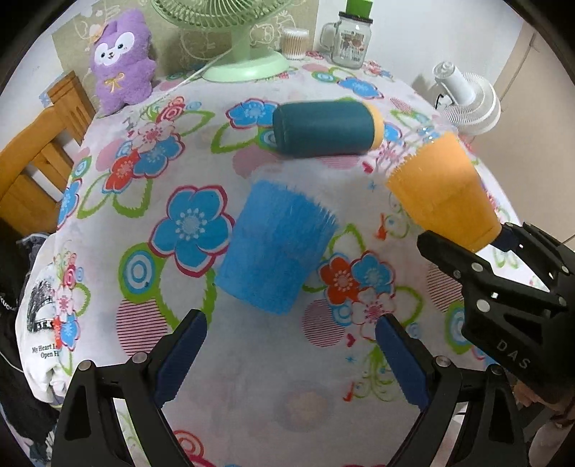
Is pixel column 253, row 205 located more distant from the camera compared to pixel column 467, row 283? True or false? Answer: True
At what distance from the camera does pixel column 166, row 290 appear? Answer: About 16.5cm from the camera.
At what distance from the camera does pixel column 230, row 260 appear? Answer: It's about 13.0cm away.
Distance of pixel column 456, row 312 from the lens? Answer: Roughly 17.0cm from the viewpoint.
Estimate, in the real 3D scene, the distance from pixel column 166, row 290 to pixel column 467, row 283. Answer: roughly 21.2cm
